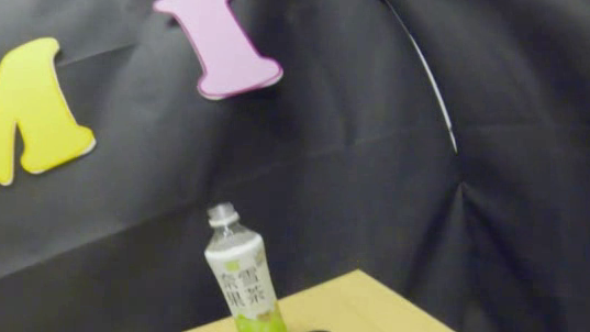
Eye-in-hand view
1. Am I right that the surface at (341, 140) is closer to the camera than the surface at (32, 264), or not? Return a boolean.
false
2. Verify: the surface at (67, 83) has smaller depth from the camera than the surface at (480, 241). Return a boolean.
true
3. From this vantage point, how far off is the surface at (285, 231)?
26.0 inches
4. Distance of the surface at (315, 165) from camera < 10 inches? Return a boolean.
false
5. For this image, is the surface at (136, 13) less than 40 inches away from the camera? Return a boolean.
true
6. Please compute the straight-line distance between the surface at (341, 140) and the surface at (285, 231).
9.2 inches
